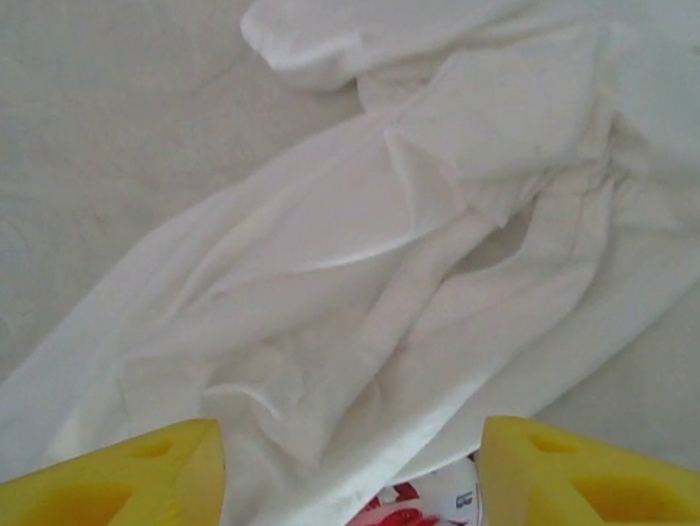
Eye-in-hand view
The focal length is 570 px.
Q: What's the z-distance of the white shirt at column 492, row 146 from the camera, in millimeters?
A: 249 mm.
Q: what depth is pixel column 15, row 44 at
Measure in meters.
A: 0.369 m.
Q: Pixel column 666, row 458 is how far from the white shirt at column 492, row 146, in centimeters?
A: 14.1 cm.
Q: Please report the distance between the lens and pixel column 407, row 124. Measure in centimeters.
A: 26.4 cm.
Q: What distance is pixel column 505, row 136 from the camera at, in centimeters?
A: 24.7 cm.
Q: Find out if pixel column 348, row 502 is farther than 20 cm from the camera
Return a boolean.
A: True
